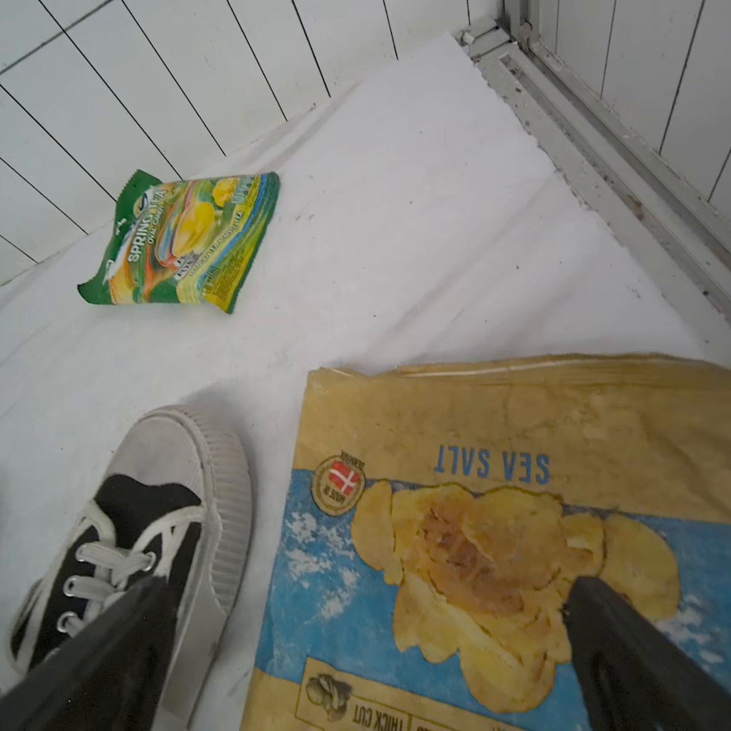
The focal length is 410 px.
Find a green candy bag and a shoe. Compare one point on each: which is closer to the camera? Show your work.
Green candy bag: at (189, 226), depth ≈ 35.0 cm
Shoe: at (165, 521), depth ≈ 20.7 cm
Compare the depths: 20.7 < 35.0
Closer to the camera: shoe
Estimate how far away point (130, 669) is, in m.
0.079
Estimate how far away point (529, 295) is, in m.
0.243
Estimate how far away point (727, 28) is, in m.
0.229
